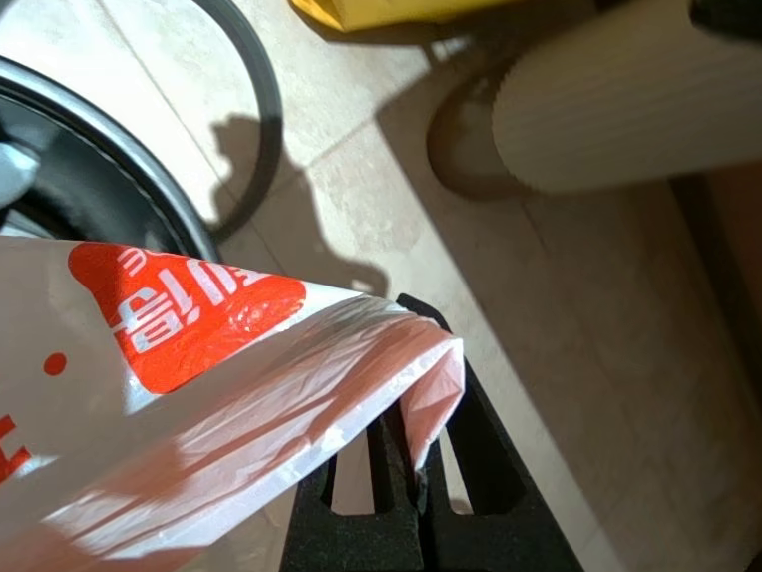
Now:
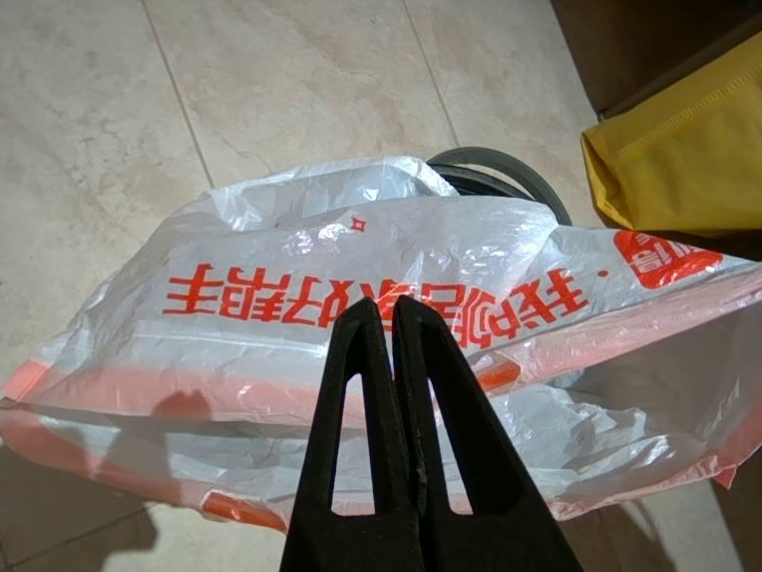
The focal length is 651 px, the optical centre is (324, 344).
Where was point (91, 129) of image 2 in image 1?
out of view
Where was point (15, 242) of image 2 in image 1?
out of view
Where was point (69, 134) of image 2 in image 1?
out of view
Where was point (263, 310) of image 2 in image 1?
out of view
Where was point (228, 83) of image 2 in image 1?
out of view
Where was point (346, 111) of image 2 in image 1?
out of view
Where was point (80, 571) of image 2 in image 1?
out of view
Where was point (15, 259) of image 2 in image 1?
out of view
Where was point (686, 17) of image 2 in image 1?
out of view
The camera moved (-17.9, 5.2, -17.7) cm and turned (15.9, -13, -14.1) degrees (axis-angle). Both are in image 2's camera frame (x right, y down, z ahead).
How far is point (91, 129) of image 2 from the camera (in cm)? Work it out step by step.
In image 1: out of view, so can't triangulate
Estimated depth ≈ 66.2 cm
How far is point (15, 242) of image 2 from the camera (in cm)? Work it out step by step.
In image 1: out of view, so can't triangulate
Estimated depth ≈ 62.8 cm
